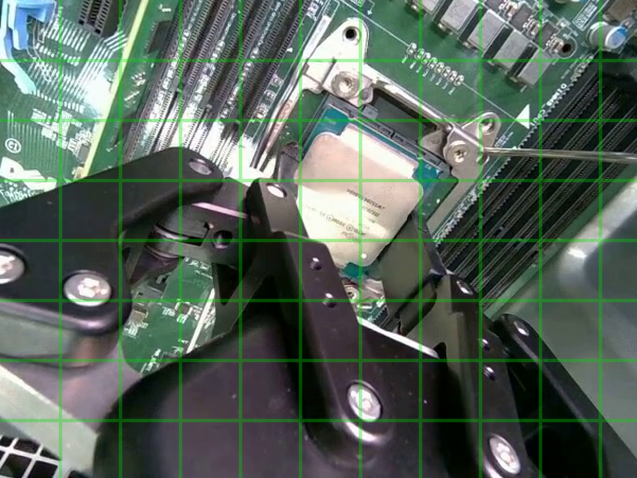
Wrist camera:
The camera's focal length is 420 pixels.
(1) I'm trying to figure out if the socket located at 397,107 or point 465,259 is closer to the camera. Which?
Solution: the socket located at 397,107
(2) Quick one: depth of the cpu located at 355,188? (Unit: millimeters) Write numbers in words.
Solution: one hundred forty-five millimetres
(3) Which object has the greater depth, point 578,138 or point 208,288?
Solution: point 208,288
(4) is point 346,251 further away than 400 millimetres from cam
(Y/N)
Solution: N
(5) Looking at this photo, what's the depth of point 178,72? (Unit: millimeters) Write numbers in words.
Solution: one hundred thirty millimetres
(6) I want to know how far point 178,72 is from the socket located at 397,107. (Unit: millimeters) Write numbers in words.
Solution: seventy-two millimetres
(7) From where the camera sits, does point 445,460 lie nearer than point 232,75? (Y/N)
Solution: Y
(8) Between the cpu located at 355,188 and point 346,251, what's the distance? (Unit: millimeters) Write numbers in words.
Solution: twenty-five millimetres
